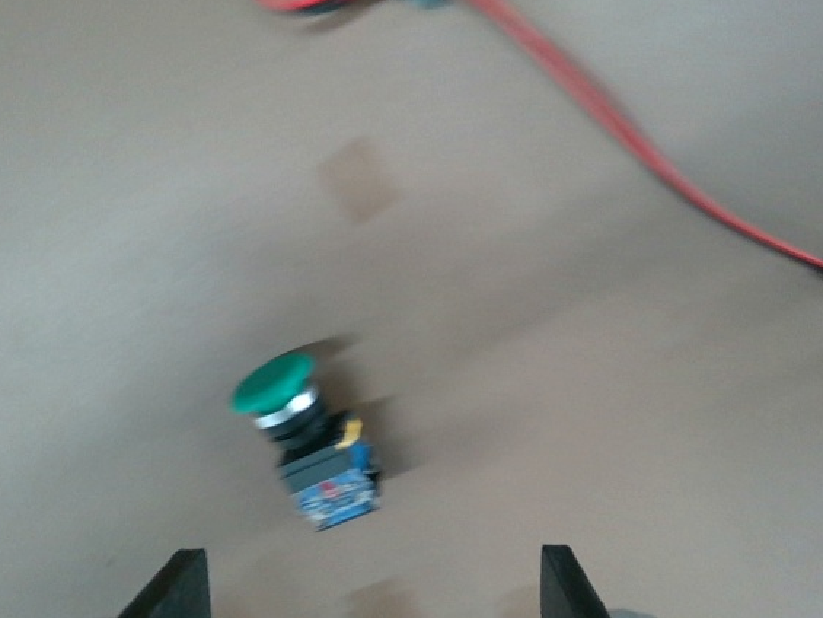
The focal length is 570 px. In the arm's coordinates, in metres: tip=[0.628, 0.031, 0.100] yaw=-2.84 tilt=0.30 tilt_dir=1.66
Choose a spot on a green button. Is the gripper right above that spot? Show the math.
Green button: at (281, 379)
Going straight down, the gripper lands at: (406, 389)
Error right in the picture ~ -0.050 m
Error up in the picture ~ 0.018 m
Picture right, in the arm's axes = (cos(yaw), sin(yaw)) = (cos(-2.84), sin(-2.84)) = (-0.955, -0.297)
Picture up, in the arm's axes = (-sin(yaw), cos(yaw)) = (0.297, -0.955)
Move = error right * picture right + error up * picture up = -0.050 * (-0.955, -0.297) + 0.018 * (0.297, -0.955) = (0.053, -0.002) m
New position = tip + move = (0.628, 0.031) + (0.053, -0.002) = (0.681, 0.029) m
Length of the move = sqrt(0.053**2 + (-0.002)**2) = 0.053 m
Lined up (within 0.02 m)? 0.053 >= 0.02, so no
